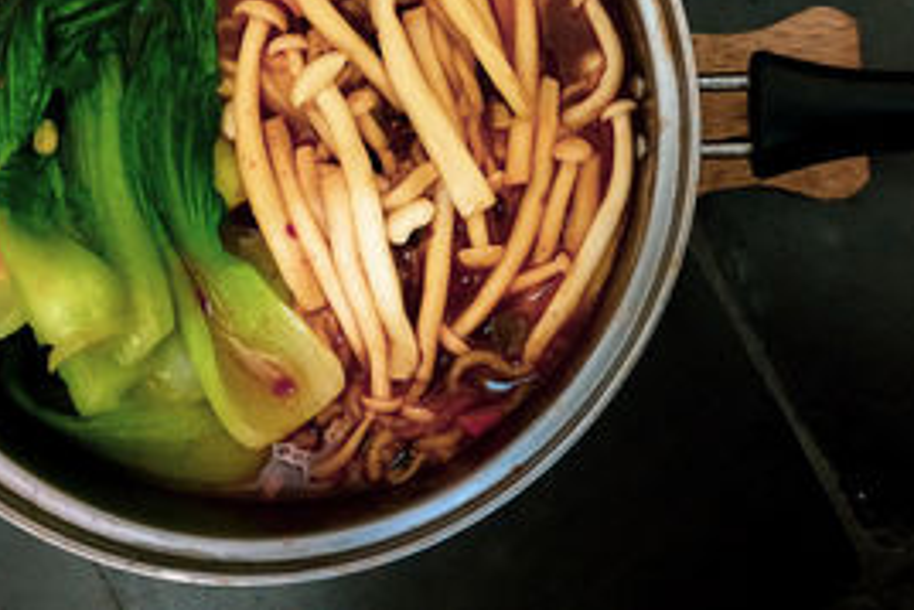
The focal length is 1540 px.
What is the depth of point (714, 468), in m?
0.468
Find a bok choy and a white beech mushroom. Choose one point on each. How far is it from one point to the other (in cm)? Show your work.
Bok choy: at (121, 155), depth ~ 35.1 cm
White beech mushroom: at (363, 209), depth ~ 33.9 cm
Gap across the image ~ 5.7 cm
Depth gap = 35.1 - 33.9 = 1.2 cm
Straight-line distance = sqrt(gap across the image**2 + depth gap**2) = sqrt(5.7**2 + 1.2**2) = 5.8 cm
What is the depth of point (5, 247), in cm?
33.7
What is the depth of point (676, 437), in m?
0.467
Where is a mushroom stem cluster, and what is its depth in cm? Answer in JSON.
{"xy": [414, 117], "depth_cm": 34.2}
